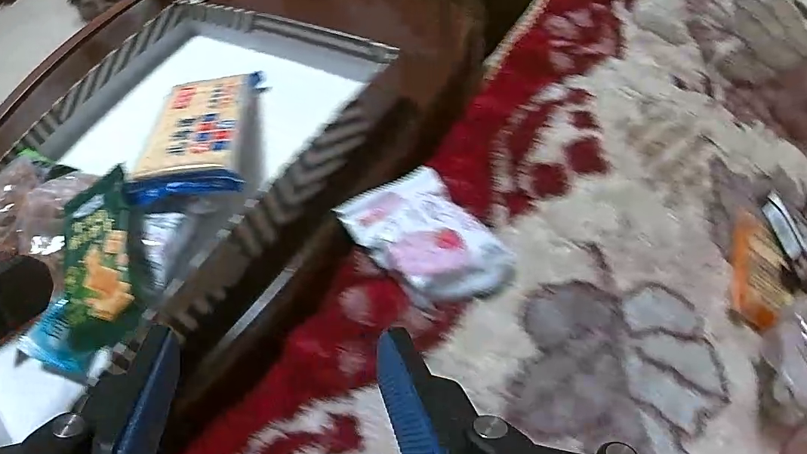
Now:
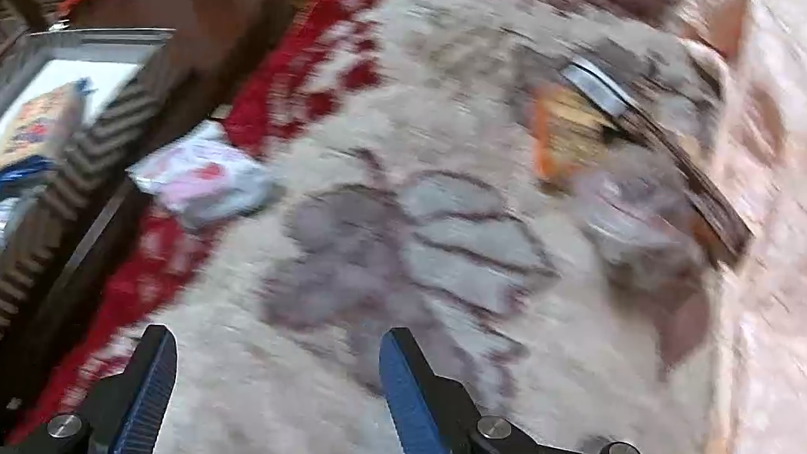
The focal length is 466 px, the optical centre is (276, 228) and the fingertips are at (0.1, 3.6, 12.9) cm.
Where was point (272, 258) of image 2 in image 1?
[514, 355]
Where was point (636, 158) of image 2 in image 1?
[806, 308]
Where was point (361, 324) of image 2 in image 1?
[595, 438]
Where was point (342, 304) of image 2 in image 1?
[579, 416]
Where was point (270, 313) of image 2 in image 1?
[511, 417]
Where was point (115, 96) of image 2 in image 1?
[333, 118]
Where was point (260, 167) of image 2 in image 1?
[499, 244]
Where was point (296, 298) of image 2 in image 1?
[535, 403]
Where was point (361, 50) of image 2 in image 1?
[581, 126]
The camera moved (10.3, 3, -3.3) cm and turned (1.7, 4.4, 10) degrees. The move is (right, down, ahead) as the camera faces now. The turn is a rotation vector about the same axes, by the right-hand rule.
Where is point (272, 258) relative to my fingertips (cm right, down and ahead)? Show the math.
Same point in image 1: (514, 355)
Lens distortion: too large to triangulate
Depth ~ 22.4 cm
Right of the camera = (x - centre x) * depth / focal length = (272 - 276) * 22.4 / 466 = -0.2 cm
Down from the camera = (y - centre y) * depth / focal length = (258 - 228) * 22.4 / 466 = 1.4 cm
Offset = (right, down, depth) - fingertips = (-0.2, 1.4, 22.4) - (0.1, 3.6, 12.9) = (-0.3, -2.2, 9.5) cm
If I closed now, would that point be between the fingertips? no
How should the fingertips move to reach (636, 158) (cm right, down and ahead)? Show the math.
Same point in image 1: (806, 308)
Lens distortion: too large to triangulate
Depth ~ 15.9 cm
Right of the camera ~ 16.0 cm
Down from the camera ~ -3.1 cm
Offset = (right, down, depth) - fingertips = (16.0, -3.1, 15.9) - (0.1, 3.6, 12.9) = (15.9, -6.7, 3.0) cm
If I closed now, would that point be between the fingertips? no
